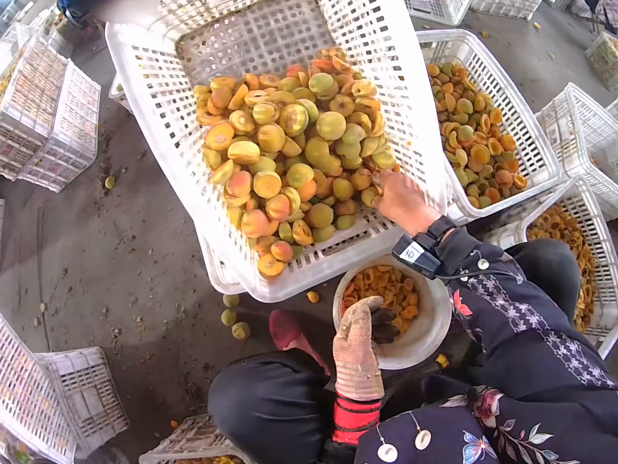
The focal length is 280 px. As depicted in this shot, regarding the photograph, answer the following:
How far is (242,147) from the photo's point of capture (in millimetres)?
423

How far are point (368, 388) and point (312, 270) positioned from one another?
221mm

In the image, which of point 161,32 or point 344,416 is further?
point 161,32

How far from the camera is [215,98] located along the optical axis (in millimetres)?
462

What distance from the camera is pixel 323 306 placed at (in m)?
0.75

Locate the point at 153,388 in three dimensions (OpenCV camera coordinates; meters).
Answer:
(-0.553, 0.537, 0.748)

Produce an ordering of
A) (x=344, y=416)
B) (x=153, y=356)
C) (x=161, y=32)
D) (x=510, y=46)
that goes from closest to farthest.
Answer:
1. (x=344, y=416)
2. (x=161, y=32)
3. (x=153, y=356)
4. (x=510, y=46)

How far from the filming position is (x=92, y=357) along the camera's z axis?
0.71 meters

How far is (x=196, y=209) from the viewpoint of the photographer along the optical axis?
36.6cm

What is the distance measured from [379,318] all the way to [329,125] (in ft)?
1.03

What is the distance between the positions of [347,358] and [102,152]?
1.20 metres

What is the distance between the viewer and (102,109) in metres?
0.98

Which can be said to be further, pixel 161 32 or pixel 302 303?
pixel 302 303

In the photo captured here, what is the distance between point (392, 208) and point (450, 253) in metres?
0.13

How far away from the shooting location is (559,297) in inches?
10.53

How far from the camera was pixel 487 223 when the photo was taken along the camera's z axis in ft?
2.48

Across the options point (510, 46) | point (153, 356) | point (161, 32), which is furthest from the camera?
point (510, 46)

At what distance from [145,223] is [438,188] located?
885 millimetres

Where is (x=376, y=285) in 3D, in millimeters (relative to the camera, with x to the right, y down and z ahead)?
(180, 142, 719)

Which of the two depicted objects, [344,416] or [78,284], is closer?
[344,416]

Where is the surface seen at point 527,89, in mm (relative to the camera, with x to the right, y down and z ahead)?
(992, -675, 855)

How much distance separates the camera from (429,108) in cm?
34.1

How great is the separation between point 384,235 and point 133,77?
0.46 meters
